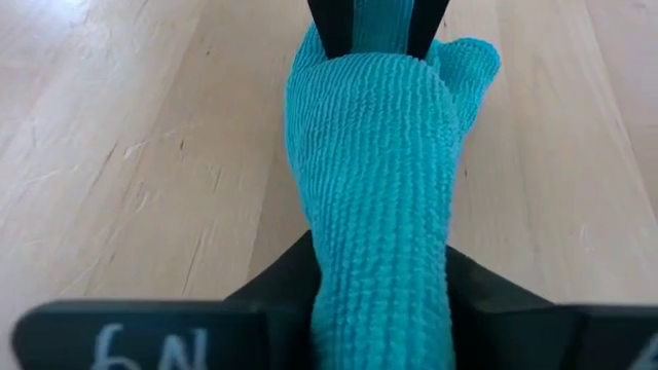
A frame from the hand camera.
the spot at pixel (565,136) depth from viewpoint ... 13 cm
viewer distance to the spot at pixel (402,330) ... 6 cm
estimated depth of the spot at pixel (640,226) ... 12 cm
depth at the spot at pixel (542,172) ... 12 cm
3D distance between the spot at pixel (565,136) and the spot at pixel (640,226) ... 4 cm
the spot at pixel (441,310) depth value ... 6 cm
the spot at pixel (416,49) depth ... 11 cm
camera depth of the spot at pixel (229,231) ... 11 cm
